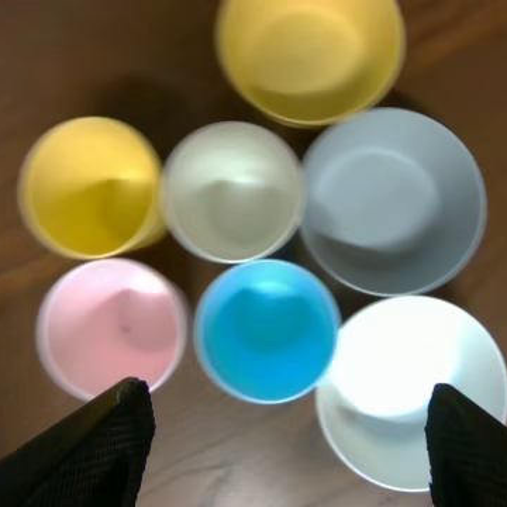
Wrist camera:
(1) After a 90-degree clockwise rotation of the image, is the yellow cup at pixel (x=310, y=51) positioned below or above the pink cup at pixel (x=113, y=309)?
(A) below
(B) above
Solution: A
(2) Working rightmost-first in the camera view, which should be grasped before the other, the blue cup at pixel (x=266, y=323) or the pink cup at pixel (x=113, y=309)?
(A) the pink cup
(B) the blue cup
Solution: B
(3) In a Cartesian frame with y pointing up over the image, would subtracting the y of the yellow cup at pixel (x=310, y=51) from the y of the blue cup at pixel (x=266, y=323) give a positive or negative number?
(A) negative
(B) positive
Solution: A
